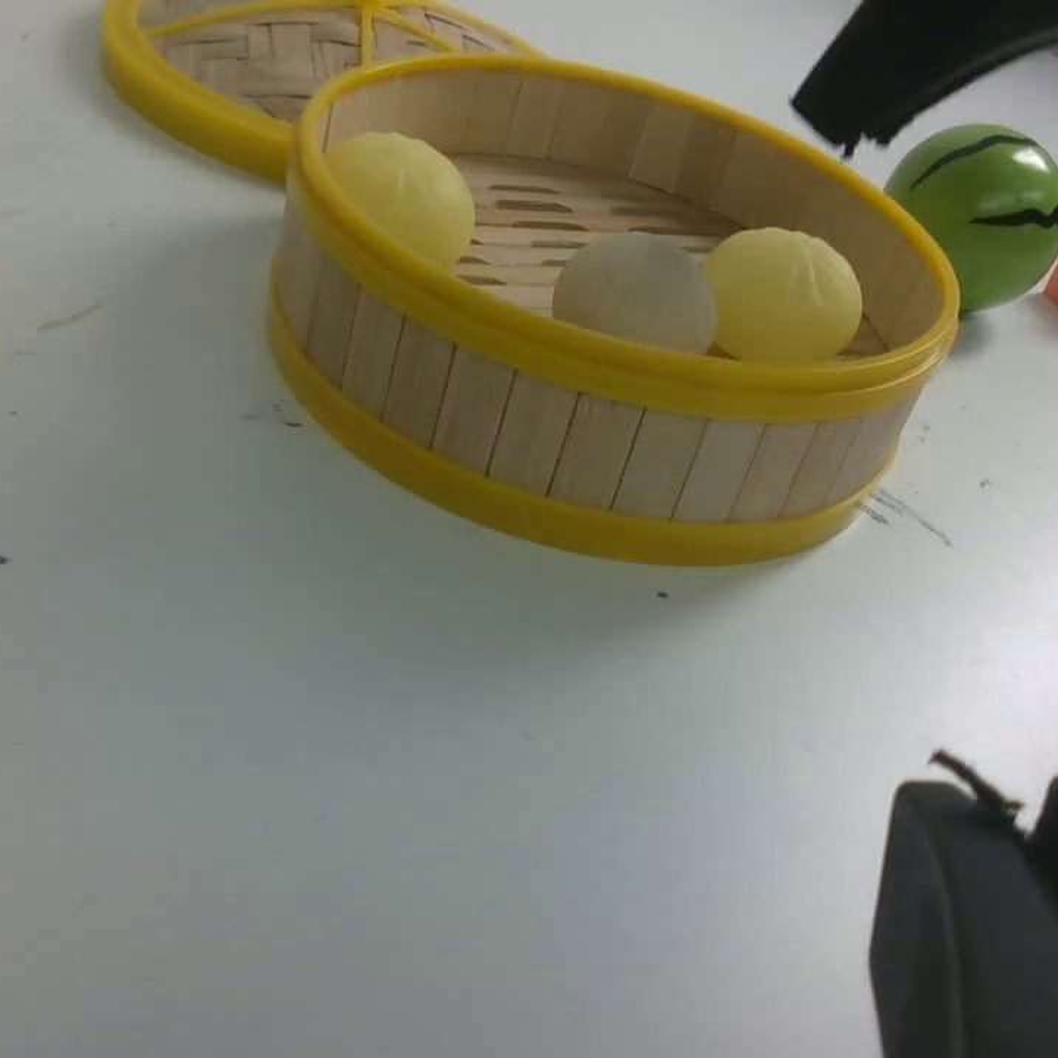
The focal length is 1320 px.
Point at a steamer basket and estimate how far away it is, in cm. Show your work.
Location: (637, 453)
Endpoints: (286, 213), (908, 414)
Apparent size = sqrt((908 - 286)^2 + (414 - 213)^2) = 654 px
Physical size: about 19.6 cm
Distance from the camera = focal length * physical size / apparent size = 1320 * 19.6 / 654 = 39.6 cm
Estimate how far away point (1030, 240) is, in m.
0.536
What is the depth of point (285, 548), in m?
0.359
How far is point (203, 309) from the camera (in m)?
0.441
